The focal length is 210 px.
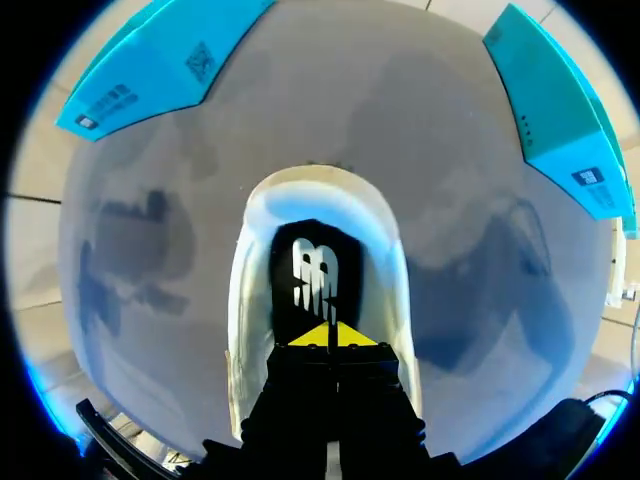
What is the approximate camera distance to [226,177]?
169mm

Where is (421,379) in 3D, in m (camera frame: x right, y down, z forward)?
(0.092, 0.140, 0.175)

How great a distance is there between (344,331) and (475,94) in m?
0.306

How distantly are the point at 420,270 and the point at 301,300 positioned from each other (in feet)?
0.351

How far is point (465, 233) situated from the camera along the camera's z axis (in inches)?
6.81

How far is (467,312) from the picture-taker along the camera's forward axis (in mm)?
175

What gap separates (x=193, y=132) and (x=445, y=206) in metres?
0.272

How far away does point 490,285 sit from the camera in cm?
17.5

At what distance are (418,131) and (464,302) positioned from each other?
174mm

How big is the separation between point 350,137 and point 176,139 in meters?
0.197

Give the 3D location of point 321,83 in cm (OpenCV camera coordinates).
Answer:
(-1.3, -16.8, 17.0)

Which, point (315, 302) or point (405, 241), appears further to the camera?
point (405, 241)

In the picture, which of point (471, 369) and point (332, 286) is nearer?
point (332, 286)

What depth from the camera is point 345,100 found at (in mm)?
170

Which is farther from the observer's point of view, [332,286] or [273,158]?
[273,158]

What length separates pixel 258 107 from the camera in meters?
0.169

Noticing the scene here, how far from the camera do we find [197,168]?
16.9 centimetres

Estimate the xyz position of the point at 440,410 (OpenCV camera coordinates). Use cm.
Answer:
(13.3, 20.6, 17.7)

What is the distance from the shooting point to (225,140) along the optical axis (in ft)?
0.554

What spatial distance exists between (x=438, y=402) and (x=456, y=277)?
15.8 cm

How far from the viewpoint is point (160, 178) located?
16.8cm
